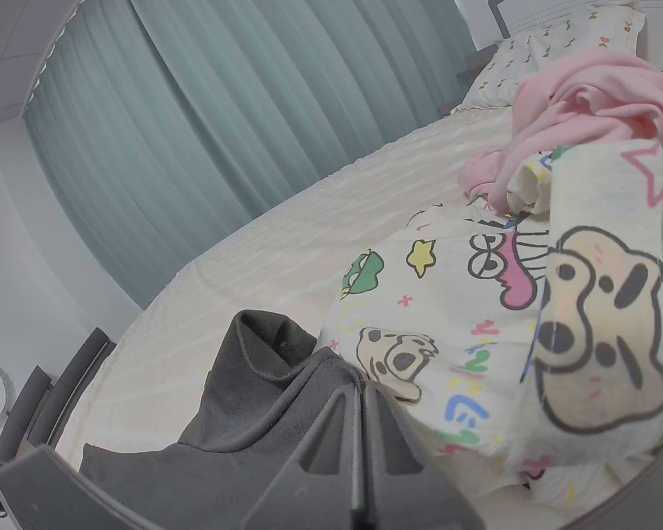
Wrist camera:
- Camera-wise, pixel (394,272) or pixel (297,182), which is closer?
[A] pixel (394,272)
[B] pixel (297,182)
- A
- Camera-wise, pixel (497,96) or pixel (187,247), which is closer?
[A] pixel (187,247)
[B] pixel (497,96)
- B
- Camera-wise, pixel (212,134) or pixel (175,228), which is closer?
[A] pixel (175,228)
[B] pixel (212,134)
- B
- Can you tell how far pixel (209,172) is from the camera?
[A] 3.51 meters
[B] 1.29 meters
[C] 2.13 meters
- B
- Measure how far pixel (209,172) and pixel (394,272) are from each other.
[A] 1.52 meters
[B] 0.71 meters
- A
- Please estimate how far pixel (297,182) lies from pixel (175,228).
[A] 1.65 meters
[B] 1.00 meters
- B
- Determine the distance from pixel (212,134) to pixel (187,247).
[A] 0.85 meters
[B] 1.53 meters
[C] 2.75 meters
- A
